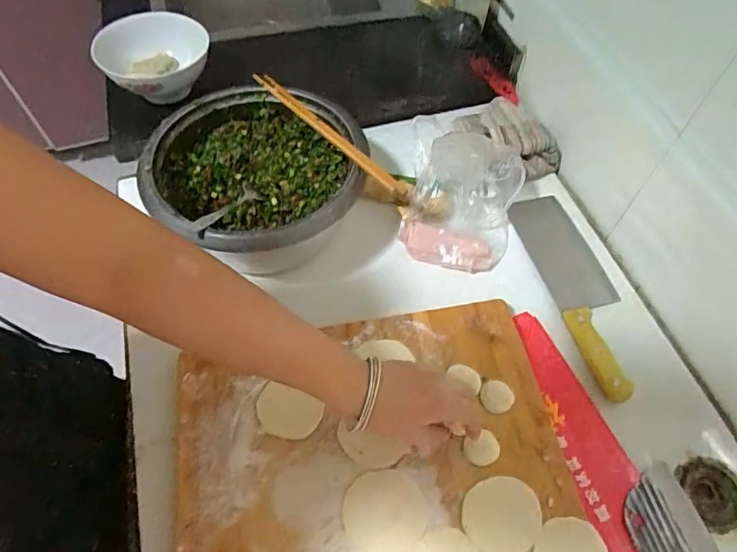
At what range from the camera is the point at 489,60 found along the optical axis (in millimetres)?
748

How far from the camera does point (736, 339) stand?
1.819ft

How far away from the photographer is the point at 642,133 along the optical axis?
26.97 inches

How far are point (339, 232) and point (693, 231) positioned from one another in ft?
1.345

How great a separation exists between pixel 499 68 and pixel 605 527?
24.41 inches

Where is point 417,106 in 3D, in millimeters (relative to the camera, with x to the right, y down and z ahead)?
(76, -262, 771)

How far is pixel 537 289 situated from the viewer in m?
0.621

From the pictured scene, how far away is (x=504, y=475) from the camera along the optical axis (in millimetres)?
473

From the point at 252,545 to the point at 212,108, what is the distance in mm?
510

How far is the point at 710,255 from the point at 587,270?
0.129 meters

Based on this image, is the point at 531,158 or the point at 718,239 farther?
the point at 531,158

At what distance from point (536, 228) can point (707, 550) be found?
0.391 m

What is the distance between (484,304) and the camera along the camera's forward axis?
0.578m

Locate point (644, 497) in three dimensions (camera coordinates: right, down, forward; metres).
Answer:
(0.270, 0.217, 0.488)

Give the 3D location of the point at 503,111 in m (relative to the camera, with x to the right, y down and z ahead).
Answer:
(0.200, -0.244, 0.739)

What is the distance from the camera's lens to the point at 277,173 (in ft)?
2.020

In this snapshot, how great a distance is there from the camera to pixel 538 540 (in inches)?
17.60

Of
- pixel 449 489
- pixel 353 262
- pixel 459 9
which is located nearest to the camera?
pixel 449 489

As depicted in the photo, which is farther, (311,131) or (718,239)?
(311,131)

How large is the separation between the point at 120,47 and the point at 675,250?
78.9 centimetres

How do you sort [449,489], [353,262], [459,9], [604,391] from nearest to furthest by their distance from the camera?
[449,489] < [604,391] < [353,262] < [459,9]

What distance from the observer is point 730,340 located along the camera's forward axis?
558 millimetres

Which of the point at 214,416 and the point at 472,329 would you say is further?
the point at 472,329
